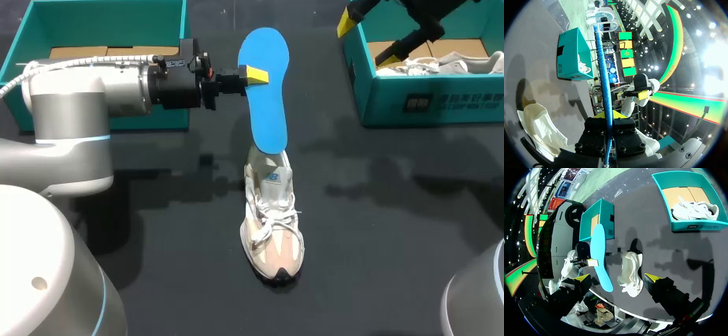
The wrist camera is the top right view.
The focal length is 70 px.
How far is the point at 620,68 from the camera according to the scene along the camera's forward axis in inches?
278.16

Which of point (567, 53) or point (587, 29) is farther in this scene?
point (587, 29)

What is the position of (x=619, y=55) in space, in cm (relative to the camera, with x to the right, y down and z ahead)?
(55.7, -278.6, 700.7)

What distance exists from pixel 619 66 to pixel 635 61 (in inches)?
67.23

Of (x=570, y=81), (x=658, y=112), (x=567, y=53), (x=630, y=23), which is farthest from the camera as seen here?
(x=630, y=23)

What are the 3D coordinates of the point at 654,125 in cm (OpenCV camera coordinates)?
(359.4, 359.5, 498.0)

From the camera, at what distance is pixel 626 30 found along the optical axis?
609.6 centimetres

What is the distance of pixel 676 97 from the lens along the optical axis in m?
2.873

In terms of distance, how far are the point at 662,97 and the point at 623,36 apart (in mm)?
6118

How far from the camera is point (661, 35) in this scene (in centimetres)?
325.4

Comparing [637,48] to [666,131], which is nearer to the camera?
[666,131]

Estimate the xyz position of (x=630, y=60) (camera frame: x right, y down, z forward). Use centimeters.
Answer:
(169.8, -235.8, 695.4)

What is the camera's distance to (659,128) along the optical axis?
4489 millimetres

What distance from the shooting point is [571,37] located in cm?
31.4

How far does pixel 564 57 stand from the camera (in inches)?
12.38

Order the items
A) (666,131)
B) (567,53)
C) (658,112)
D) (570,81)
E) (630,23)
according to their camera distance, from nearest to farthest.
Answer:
(567,53) < (570,81) < (666,131) < (658,112) < (630,23)

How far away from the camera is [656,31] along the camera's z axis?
11.772ft

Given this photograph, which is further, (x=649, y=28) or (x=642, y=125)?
(x=642, y=125)

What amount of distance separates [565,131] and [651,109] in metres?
6.768

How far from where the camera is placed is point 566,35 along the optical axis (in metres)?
0.311

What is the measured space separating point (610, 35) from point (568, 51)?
7.225m

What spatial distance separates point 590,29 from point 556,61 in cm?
519.6

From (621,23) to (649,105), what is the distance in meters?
8.412
